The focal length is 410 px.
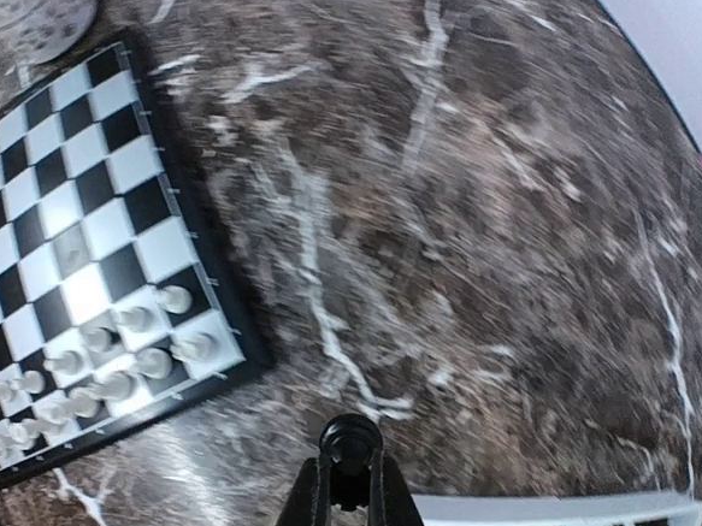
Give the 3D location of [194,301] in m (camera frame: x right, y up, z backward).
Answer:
(-0.092, -0.023, -0.230)

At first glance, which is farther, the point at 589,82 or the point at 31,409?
the point at 589,82

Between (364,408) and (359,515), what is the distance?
0.594ft

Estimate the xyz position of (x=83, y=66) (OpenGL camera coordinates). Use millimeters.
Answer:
(-206, 152, -248)

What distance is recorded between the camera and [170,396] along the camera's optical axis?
0.221m

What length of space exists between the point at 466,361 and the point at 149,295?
0.658 feet

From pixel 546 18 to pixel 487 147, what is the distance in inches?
6.18

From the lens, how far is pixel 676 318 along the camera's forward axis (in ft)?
0.861

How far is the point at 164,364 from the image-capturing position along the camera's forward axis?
21.9 cm

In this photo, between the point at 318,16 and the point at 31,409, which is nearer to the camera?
the point at 31,409

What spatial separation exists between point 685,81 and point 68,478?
0.633 meters

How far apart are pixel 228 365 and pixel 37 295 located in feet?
0.479

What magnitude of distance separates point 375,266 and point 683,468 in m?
0.325

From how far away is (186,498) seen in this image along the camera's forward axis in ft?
0.748

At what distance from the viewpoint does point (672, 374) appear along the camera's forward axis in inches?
10.08

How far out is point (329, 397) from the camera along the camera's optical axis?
0.243 metres

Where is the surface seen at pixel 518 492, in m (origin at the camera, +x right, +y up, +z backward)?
(0.116, -0.159, -0.239)

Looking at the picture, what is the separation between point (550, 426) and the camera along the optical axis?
247 millimetres

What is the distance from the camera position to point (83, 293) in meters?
0.226

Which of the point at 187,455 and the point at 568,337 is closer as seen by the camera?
the point at 187,455

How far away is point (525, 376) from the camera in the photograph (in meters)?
0.251
